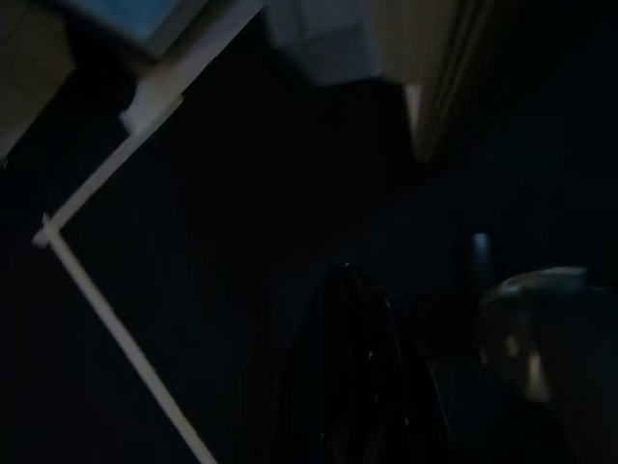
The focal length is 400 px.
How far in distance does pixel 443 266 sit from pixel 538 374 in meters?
0.352

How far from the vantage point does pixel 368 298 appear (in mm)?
87

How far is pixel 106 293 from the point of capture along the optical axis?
730mm

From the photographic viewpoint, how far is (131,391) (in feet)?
2.392

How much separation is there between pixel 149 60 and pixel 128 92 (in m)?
0.081

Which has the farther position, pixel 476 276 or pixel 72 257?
pixel 72 257

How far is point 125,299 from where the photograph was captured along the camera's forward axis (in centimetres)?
72.4

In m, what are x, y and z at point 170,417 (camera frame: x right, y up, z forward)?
(-0.260, -0.338, 0.716)

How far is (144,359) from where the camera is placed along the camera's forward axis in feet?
2.367

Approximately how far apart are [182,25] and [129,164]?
254 mm

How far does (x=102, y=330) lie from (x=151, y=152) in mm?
344

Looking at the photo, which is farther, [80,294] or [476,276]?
[80,294]

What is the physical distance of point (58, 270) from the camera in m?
0.748

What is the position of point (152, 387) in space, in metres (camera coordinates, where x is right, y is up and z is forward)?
(-0.295, -0.286, 0.720)

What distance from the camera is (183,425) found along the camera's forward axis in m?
0.713

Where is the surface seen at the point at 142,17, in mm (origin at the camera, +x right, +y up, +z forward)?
(-254, 317, 583)

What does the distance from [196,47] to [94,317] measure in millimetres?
523

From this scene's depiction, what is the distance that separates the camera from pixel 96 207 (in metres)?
0.726

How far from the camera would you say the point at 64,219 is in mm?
740

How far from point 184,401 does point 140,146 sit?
1.525 ft
